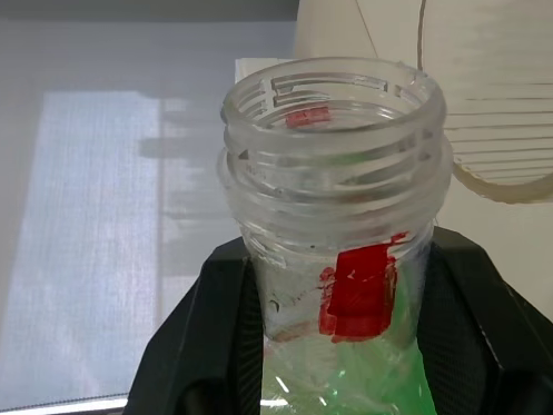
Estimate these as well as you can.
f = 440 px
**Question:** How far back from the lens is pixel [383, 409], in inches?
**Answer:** Roughly 3.7 inches.

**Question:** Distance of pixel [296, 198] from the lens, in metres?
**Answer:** Roughly 0.065 metres.

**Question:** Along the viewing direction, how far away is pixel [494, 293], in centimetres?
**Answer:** Roughly 6.6 centimetres.

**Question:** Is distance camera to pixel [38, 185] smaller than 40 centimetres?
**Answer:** No.

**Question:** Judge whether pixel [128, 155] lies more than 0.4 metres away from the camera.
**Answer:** Yes.

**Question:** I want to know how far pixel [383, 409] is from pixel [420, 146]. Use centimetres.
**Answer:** Roughly 6.0 centimetres.

